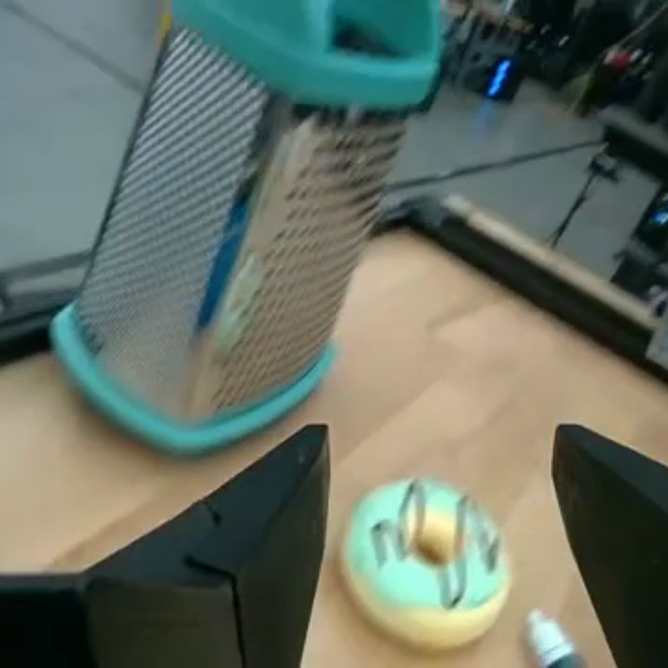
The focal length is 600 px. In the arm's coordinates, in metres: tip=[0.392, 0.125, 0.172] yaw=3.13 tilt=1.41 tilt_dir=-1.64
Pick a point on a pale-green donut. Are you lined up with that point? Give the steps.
Pale-green donut: at (427, 555)
Spot straight below the gripper: below the image
Error right in the image: about 0.065 m
Error up in the image: about 0.111 m
Image right, in the arm's axes = (cos(yaw), sin(yaw)) = (cos(3.13), sin(3.13)) = (-1.000, 0.012)
Image up, in the arm's axes = (-sin(yaw), cos(yaw)) = (-0.012, -1.000)
Move = error right * image right + error up * image up = 0.065 * (-1.000, 0.012) + 0.111 * (-0.012, -1.000) = (-0.066, -0.110) m
Target = tip + move = (0.392, 0.125) + (-0.066, -0.110) = (0.326, 0.015) m
Length of the move = sqrt((-0.066)^2 + (-0.110)^2) = 0.128 m
Lined up (within 0.02 m)? 0.128 >= 0.02, so no
